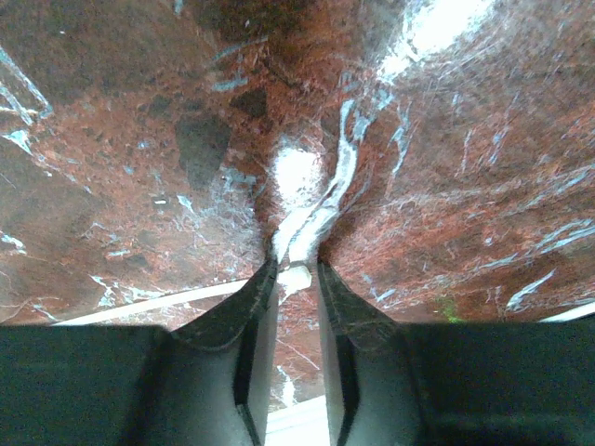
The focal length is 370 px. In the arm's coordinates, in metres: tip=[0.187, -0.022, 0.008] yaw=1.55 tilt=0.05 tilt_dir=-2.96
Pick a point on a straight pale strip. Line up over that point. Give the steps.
Straight pale strip: pixel (135, 307)
Going straight down, the gripper lands at: (286, 266)
Gap right in the image ≈ -0.075 m
Gap up in the image ≈ -0.035 m
Image right, in the arm's axes = (cos(yaw), sin(yaw)) = (cos(1.55), sin(1.55)) = (0.021, 1.000)
Image up, in the arm's axes = (-sin(yaw), cos(yaw)) = (-1.000, 0.021)
Move = gap right × image right + gap up × image up = -0.075 × (0.021, 1.000) + (-0.035) × (-1.000, 0.021) = (0.033, -0.076) m
Target = tip + move = (0.187, -0.022) + (0.033, -0.076) = (0.220, -0.098) m
Length of the move = √(0.033² + (-0.076)²) = 0.083 m
Already lined up (within 0.02 m)? 0.083 ≥ 0.02, so no
